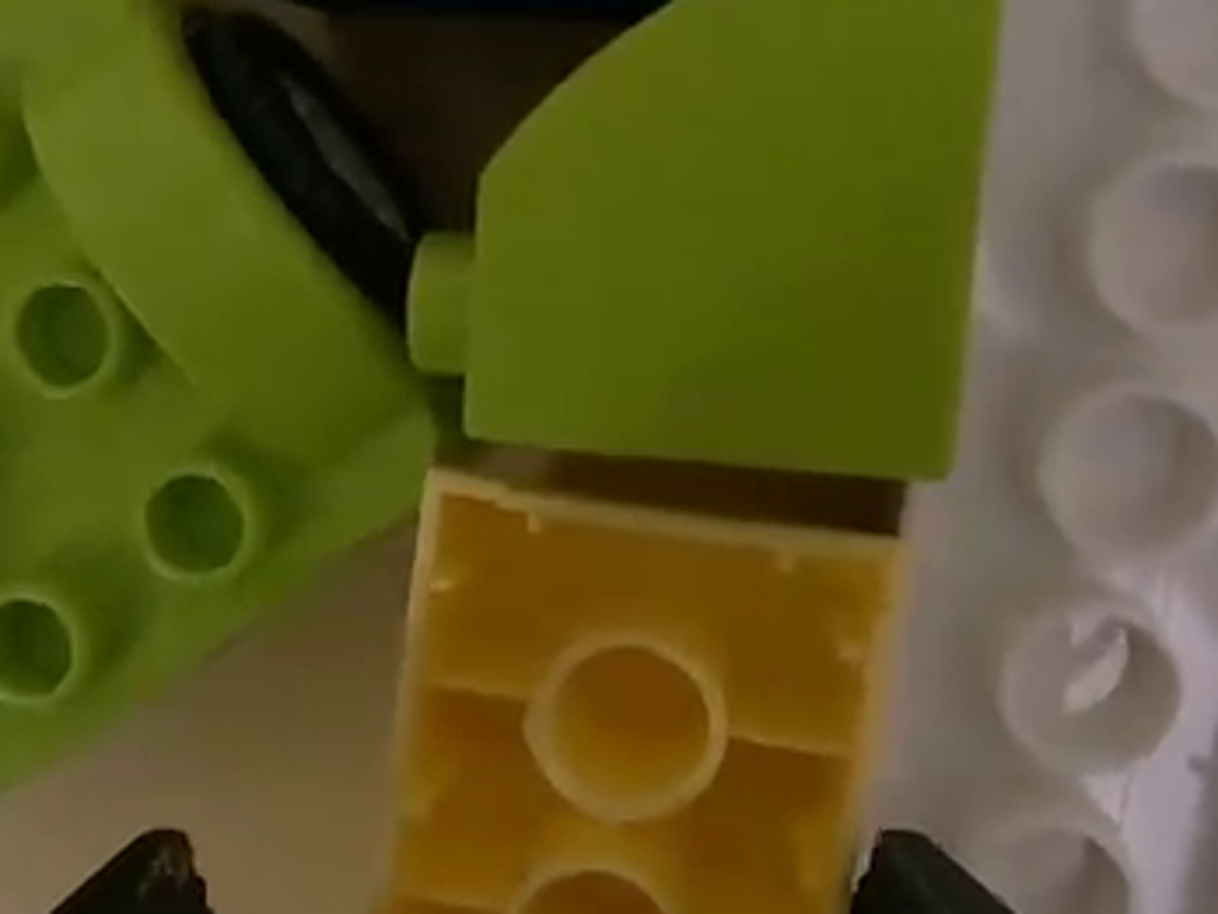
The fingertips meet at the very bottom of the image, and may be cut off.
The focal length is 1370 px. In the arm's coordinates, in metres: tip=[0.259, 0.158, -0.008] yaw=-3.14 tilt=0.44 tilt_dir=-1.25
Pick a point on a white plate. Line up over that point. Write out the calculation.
White plate: pixel (1195, 404)
Going straight down, the gripper lands at: (527, 908)
Error right in the picture ≈ 0.047 m
Error up in the picture ≈ 0.035 m
Picture right, in the arm's axes = (cos(yaw), sin(yaw)) = (cos(-3.14), sin(-3.14)) = (-1.000, -0.002)
Picture up, in the arm's axes = (-sin(yaw), cos(yaw)) = (0.002, -1.000)
Move = error right × picture right + error up × picture up = 0.047 × (-1.000, -0.002) + 0.035 × (0.002, -1.000) = (-0.047, -0.035) m
Target = tip + move = (0.259, 0.158) + (-0.047, -0.035) = (0.212, 0.123) m
Length of the move = √((-0.047)² + (-0.035)²) = 0.059 m
Lined up already (within 0.02 m)? 0.059 ≥ 0.02, so no
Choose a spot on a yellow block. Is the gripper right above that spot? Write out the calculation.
Yellow block: pixel (631, 838)
Going straight down, the gripper lands at: (527, 908)
Error right in the picture ≈ 0.008 m
Error up in the picture ≈ 0.010 m
Picture right, in the arm's axes = (cos(yaw), sin(yaw)) = (cos(-3.14), sin(-3.14)) = (-1.000, -0.002)
Picture up, in the arm's axes = (-sin(yaw), cos(yaw)) = (0.002, -1.000)
Move = error right × picture right + error up × picture up = 0.008 × (-1.000, -0.002) + 0.010 × (0.002, -1.000) = (-0.008, -0.010) m
Target = tip + move = (0.259, 0.158) + (-0.008, -0.010) = (0.251, 0.148) m
Length of the move = √((-0.008)² + (-0.010)²) = 0.013 m
Lined up (within 0.02 m)? 0.013 < 0.02, so yes
